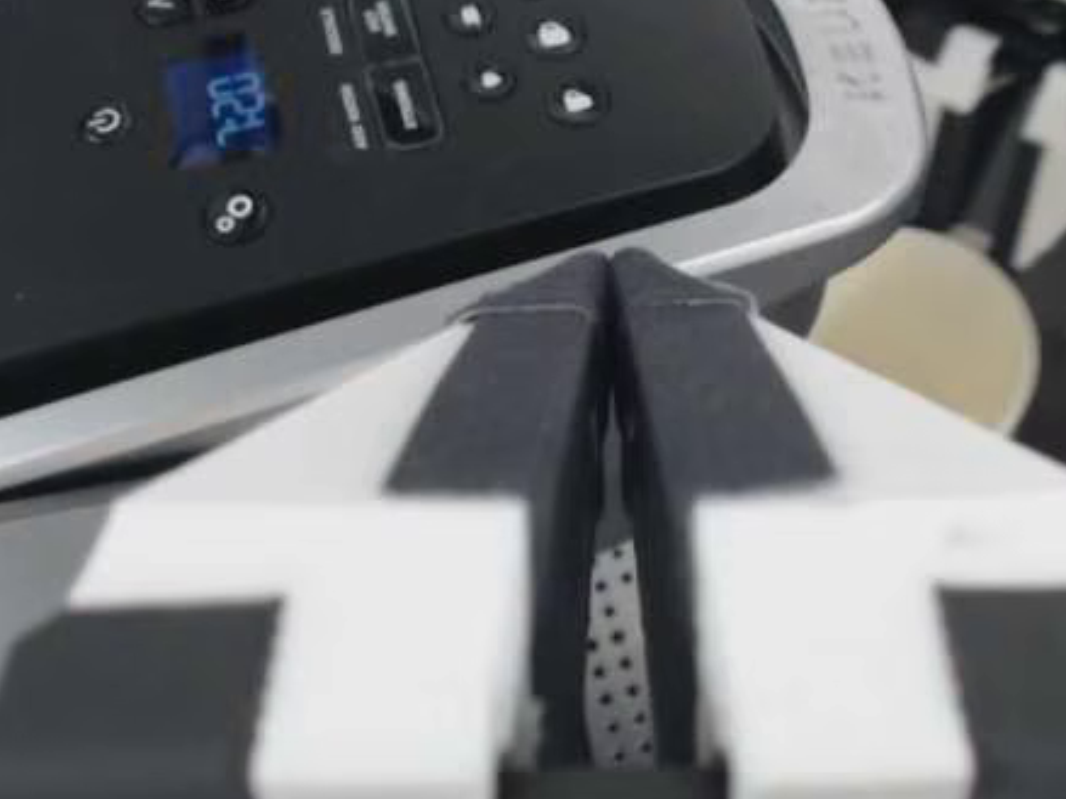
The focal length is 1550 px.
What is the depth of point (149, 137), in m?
0.260
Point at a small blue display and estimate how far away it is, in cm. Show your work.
Position in the image: (222, 100)
Endpoints: (170, 107), (272, 97)
Size in the image = √((272 − 170)² + (107 − 97)²) = 102 px
Real size ≈ 1.7 cm
Distance = focal length × real size / size in the image = 1550 × 1.7 / 102 = 25.8 cm
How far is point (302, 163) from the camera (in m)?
0.257
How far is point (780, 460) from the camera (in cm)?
7.4
